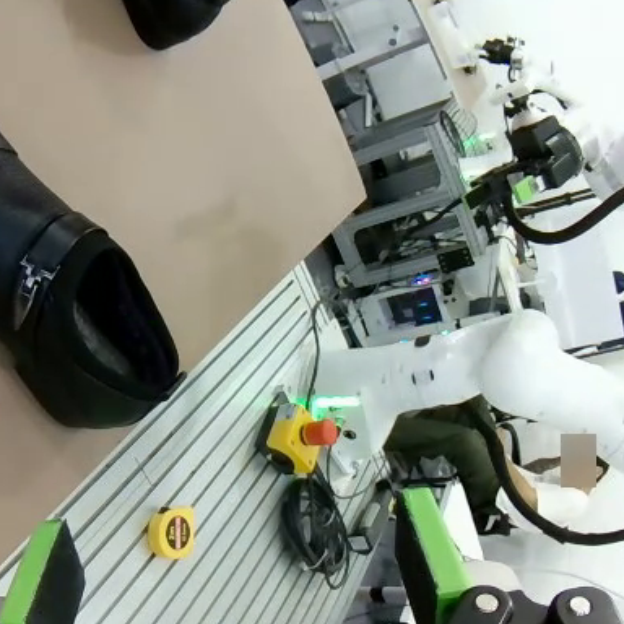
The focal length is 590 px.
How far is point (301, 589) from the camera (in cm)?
88.5
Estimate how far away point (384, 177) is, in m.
2.915
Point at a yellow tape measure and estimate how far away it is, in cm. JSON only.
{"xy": [173, 528], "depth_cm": 67.1}
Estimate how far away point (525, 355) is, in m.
0.751
